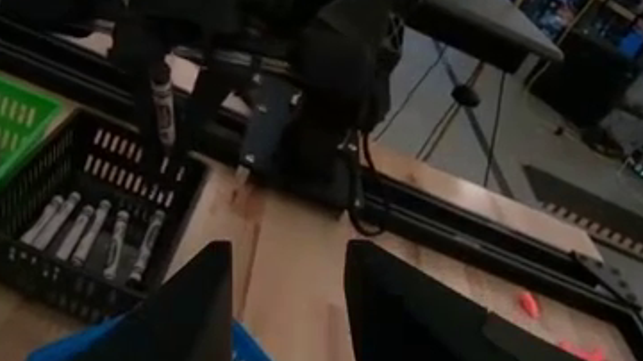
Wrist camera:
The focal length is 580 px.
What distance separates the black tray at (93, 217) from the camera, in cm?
Roughly 40.3cm.
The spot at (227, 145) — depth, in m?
I'd estimate 0.543m.
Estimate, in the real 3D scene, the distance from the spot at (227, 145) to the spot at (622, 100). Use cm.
About 434.5cm.
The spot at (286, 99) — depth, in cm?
About 63.5cm.
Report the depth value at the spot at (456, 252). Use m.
0.597m, roughly.
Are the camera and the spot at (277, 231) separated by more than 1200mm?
no
